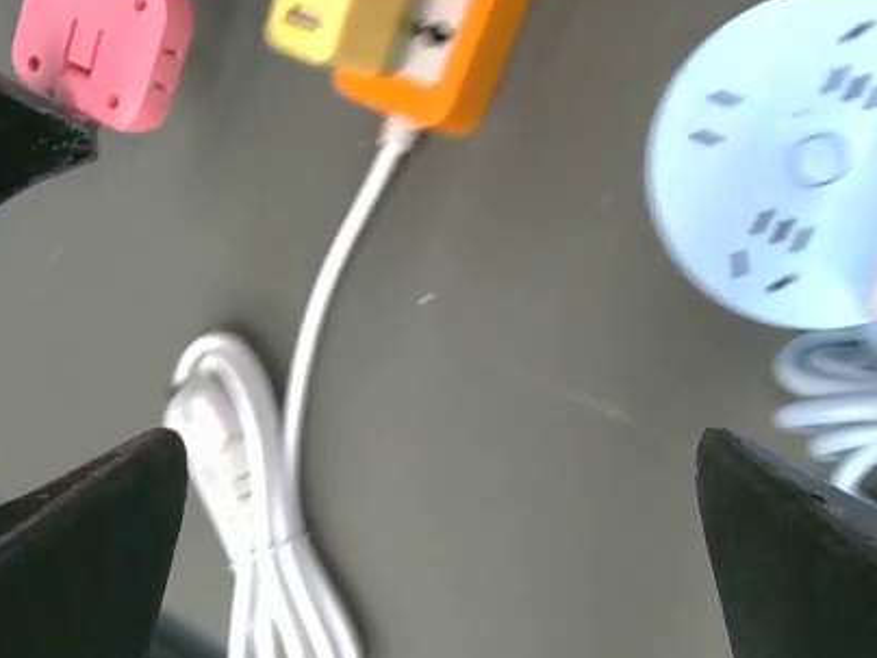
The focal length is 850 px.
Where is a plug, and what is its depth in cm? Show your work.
Location: (103, 35)
Opposite edges: (22, 6), (181, 72)
Apparent size = sqrt((181 - 22)^2 + (72 - 6)^2) = 172 px
Physical size ≈ 6.1 cm
Depth = focal length * physical size / apparent size = 850 * 6.1 / 172 = 30.1 cm
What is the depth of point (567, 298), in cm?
31.3
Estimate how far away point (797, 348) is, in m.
0.263
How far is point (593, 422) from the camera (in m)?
0.315
